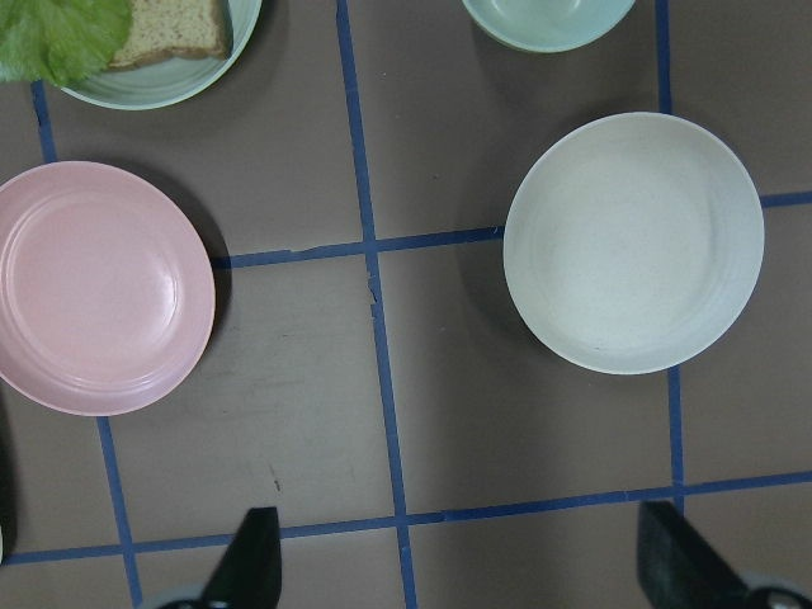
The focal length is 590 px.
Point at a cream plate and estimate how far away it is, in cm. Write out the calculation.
Location: (635, 242)
Edge pixels: (553, 351), (714, 136)
Apparent size = sqrt((714 - 553)^2 + (351 - 136)^2) = 269 px
Real size: about 20.0 cm
Depth = focal length * real size / apparent size = 590 * 20.0 / 269 = 43.9 cm
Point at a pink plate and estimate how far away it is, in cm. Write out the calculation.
Location: (103, 286)
Edge pixels: (107, 165), (107, 415)
Apparent size = 415 - 165 = 250 px
Real size: about 19.8 cm
Depth = focal length * real size / apparent size = 590 * 19.8 / 250 = 46.7 cm
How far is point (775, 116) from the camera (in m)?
0.466
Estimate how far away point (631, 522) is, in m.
0.517
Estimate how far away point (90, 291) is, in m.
0.477
